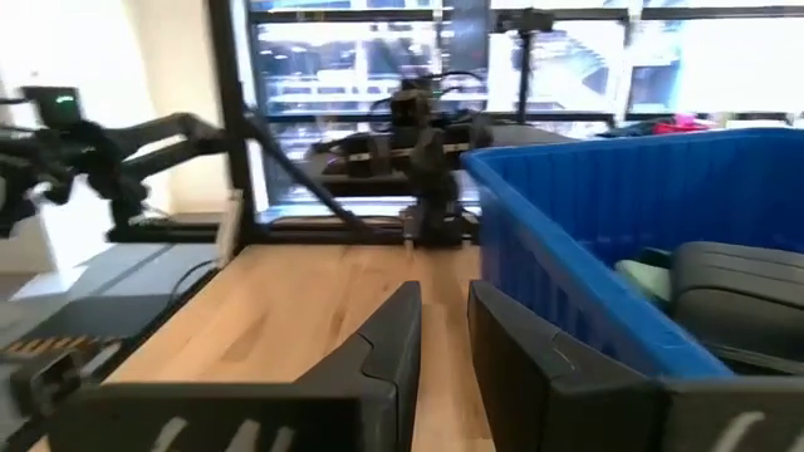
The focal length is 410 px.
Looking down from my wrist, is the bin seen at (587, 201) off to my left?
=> No
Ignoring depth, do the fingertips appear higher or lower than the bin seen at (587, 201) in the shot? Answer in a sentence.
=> In the shot, the fingertips appear lower than the bin seen at (587, 201).
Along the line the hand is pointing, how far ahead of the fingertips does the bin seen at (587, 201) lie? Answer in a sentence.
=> Depth-wise, along the approach, the bin seen at (587, 201) lies in front of the fingers by 27.0 cm.
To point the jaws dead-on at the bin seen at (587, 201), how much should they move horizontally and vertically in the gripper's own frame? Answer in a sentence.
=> The sideways and vertical offset from the gripper's axis to the bin seen at (587, 201) is 15.8 cm to the right and 5.6 cm down.
